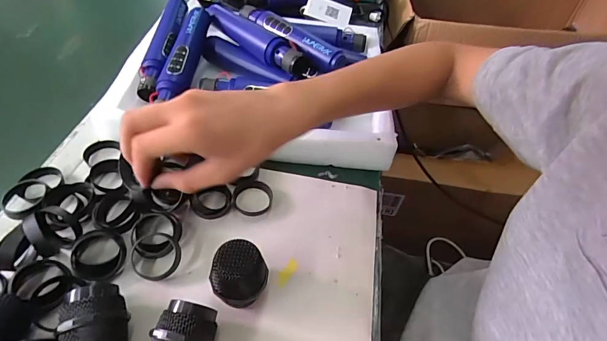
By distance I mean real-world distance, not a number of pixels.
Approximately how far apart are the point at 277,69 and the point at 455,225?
0.523 m

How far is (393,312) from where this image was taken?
48.5 centimetres

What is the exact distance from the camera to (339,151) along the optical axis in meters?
0.427

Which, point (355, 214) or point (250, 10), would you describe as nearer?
point (355, 214)

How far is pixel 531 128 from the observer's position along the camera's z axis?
0.315 meters

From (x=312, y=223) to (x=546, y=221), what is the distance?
0.705 ft

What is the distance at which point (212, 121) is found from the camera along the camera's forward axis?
0.867 ft

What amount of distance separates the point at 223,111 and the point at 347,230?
0.627ft

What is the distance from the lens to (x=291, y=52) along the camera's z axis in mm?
448

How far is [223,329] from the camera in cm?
30.3

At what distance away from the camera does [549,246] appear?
0.301m

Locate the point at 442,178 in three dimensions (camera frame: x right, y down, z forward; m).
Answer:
(0.306, 0.017, 0.780)

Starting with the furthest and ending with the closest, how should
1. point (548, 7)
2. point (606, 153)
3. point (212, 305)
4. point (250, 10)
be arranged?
point (548, 7)
point (250, 10)
point (212, 305)
point (606, 153)

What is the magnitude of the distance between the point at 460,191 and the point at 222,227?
20.01 inches

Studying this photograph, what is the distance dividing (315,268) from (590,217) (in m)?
0.229

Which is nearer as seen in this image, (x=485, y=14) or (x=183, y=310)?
(x=183, y=310)

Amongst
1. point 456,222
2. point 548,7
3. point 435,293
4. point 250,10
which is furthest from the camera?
point 548,7

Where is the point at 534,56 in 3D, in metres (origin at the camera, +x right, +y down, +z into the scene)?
(0.210, -0.104, 0.323)

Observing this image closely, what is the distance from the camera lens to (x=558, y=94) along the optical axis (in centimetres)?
29.6

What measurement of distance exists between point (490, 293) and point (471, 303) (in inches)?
3.15

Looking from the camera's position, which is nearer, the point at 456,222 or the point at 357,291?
the point at 357,291

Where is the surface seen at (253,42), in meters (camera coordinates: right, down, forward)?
(-0.067, -0.173, 0.480)

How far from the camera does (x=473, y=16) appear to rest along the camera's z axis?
1.075m
